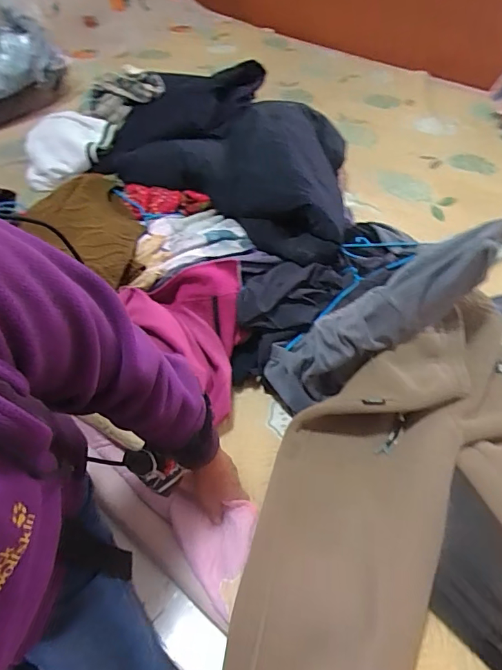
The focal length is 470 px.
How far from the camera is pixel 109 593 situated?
507mm

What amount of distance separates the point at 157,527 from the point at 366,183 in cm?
97.8

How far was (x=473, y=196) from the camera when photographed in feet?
4.134

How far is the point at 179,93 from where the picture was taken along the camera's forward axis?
4.053 ft

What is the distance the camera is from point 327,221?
2.853 ft

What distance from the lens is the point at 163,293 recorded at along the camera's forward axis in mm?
805

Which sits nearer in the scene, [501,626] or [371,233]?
[501,626]

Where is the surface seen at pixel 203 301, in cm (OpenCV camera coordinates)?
(-7.9, -5.6, 77.8)

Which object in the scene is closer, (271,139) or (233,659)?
(233,659)

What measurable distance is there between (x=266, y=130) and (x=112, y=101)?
475 mm

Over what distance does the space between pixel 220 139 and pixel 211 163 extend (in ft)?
0.365

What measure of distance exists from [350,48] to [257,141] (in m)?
1.649

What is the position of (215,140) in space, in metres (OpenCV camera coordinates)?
(-0.080, -0.444, 1.068)

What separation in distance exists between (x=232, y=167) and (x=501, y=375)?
0.660m

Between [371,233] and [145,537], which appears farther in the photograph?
[371,233]

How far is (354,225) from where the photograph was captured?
1.056 meters

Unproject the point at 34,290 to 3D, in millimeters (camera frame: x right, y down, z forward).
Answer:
(-132, -27, 285)

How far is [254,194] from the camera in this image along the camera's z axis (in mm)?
909

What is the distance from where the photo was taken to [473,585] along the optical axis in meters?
0.539

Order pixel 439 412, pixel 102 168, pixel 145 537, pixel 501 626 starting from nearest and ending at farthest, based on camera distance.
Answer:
pixel 501 626, pixel 145 537, pixel 439 412, pixel 102 168

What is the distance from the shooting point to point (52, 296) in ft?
0.988

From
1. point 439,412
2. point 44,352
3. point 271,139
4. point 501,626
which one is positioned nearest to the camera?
point 44,352

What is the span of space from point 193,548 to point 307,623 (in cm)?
16.5
